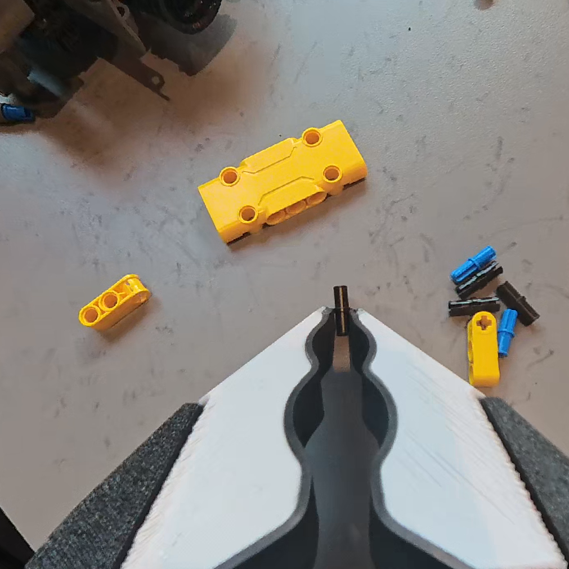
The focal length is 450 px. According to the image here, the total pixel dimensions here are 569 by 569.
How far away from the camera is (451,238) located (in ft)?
0.514

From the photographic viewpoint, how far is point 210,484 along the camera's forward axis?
0.244 feet

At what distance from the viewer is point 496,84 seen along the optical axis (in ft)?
0.573

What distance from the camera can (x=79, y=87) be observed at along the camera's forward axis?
0.210 meters

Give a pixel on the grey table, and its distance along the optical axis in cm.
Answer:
[391,84], 18.3 cm

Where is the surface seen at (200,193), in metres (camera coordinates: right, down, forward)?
(-0.027, -0.029, 0.173)

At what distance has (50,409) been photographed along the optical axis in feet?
0.534

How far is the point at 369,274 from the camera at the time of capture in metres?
0.158

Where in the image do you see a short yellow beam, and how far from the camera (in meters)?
[115, 301], 0.170 meters

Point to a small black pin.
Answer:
(340, 303)

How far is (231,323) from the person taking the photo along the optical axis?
0.530ft

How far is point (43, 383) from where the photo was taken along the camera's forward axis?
16.7 cm

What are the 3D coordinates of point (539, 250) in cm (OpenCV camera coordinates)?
(8.8, -1.1, 14.9)
